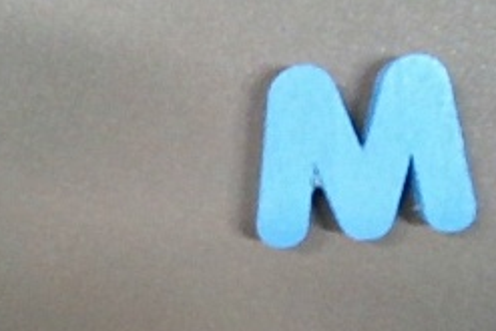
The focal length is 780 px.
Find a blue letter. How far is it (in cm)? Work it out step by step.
Pixel: (316, 151)
Endpoints: (263, 159), (462, 140)
Apparent size = sqrt((462 - 263)^2 + (159 - 140)^2) = 200 px
Real size ≈ 3.4 cm
Depth = focal length * real size / apparent size = 780 * 3.4 / 200 = 13.3 cm
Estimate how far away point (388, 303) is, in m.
0.147
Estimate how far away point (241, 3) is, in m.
0.136
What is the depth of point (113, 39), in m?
0.137
